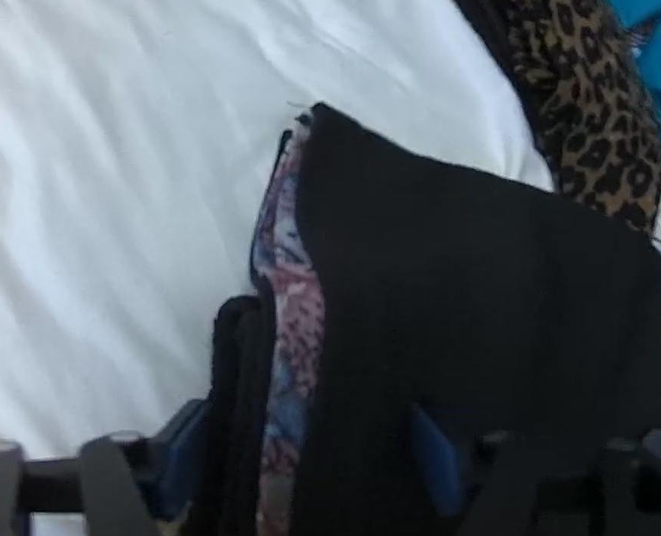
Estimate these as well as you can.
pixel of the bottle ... not in frame
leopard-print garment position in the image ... (x=566, y=30)
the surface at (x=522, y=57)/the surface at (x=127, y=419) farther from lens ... the surface at (x=522, y=57)
